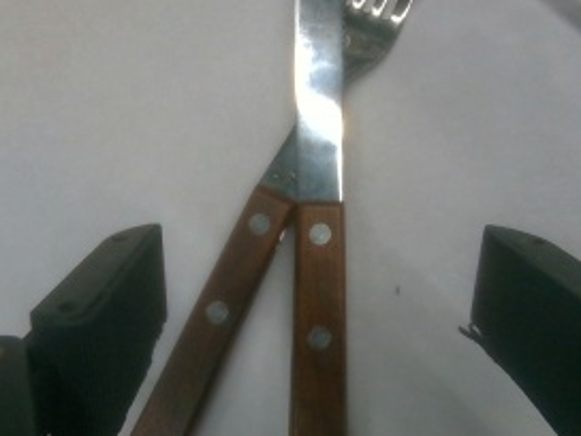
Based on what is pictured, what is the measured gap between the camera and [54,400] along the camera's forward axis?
0.218ft

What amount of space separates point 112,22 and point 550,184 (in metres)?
0.149

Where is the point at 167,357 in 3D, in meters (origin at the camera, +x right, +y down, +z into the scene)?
(-0.037, 0.042, 0.138)

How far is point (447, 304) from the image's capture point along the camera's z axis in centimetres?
13.5

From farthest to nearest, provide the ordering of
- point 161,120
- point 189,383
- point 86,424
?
point 161,120, point 189,383, point 86,424

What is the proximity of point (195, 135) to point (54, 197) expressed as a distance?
5.0cm

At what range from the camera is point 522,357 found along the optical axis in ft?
0.277

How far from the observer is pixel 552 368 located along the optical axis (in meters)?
0.077

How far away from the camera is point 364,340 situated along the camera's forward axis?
135 mm

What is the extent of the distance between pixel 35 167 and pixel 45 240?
0.025m

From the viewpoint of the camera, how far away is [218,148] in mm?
147

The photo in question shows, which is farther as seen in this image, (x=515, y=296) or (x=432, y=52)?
(x=432, y=52)

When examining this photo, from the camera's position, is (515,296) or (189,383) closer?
(515,296)

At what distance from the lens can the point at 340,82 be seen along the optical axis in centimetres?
13.9

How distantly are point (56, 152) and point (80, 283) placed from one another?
9.1 cm

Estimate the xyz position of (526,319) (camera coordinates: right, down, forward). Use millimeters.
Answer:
(42, 18, 83)

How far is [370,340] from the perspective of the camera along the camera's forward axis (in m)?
0.135

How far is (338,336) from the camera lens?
12.5cm

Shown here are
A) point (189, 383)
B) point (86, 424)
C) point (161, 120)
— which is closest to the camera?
point (86, 424)

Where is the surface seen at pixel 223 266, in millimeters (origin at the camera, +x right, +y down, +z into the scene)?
(-19, 14, 133)

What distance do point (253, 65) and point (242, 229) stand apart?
0.181ft

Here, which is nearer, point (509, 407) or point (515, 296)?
point (515, 296)

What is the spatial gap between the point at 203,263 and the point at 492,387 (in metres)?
0.090
